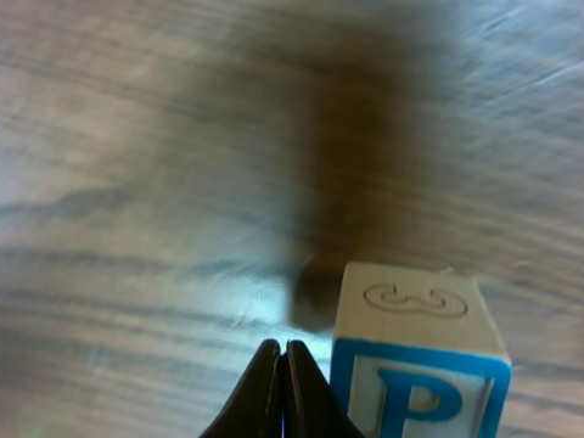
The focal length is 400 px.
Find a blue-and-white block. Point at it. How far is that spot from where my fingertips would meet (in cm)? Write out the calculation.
Where the fingertips would meet: at (280, 362), depth ≈ 9.5 cm
Blue-and-white block: at (421, 364), depth ≈ 7.3 cm
Forward = object depth - fingertip depth = 7.3 - 9.5 = -2.2 cm
Right of the fingertips ≈ 2.6 cm
Down from the fingertips ≈ -0.7 cm
Distance = √(forward² + right² + down²) = √((-2.2)² + 2.6² + (-0.7)²) = 3.5 cm
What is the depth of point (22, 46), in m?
0.098
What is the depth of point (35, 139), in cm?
10.6
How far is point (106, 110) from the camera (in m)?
0.099
